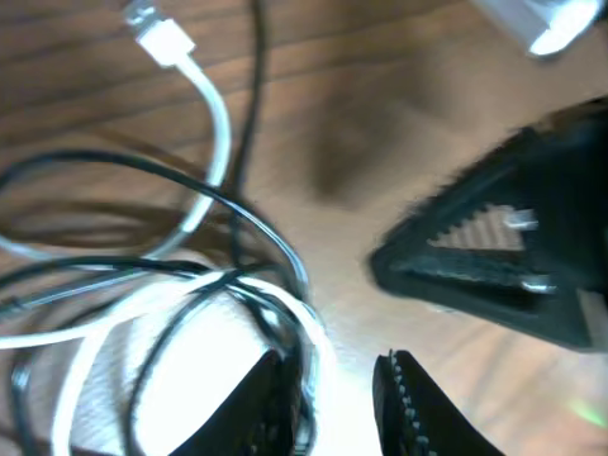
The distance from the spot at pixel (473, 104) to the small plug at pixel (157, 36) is 18.7 cm.
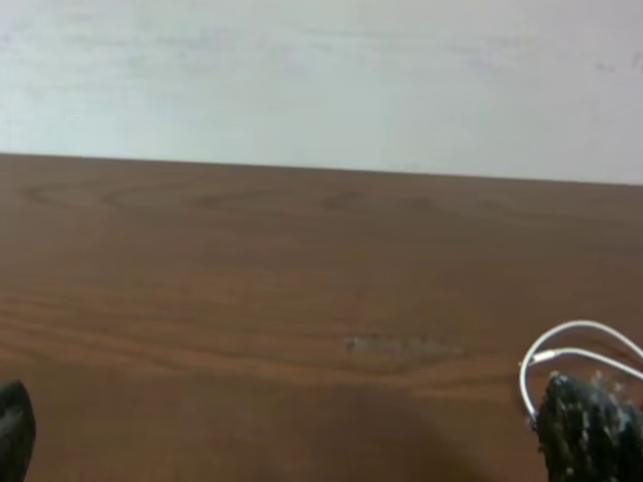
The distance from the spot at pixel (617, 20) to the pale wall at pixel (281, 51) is 33.7 cm.
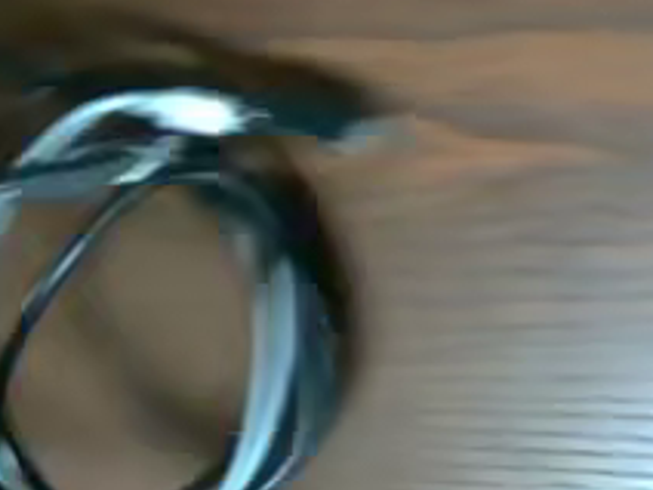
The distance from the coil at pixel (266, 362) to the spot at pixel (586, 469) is 7.6 cm.
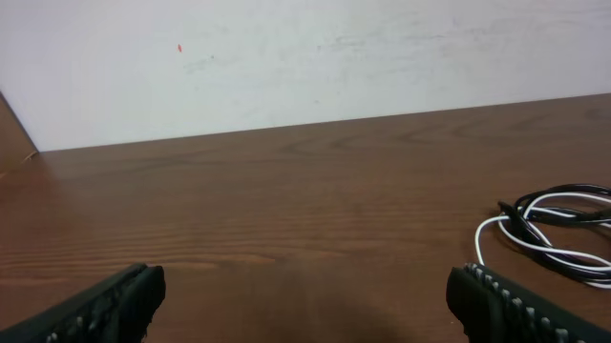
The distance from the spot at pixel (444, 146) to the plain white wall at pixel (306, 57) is 26.7 cm.
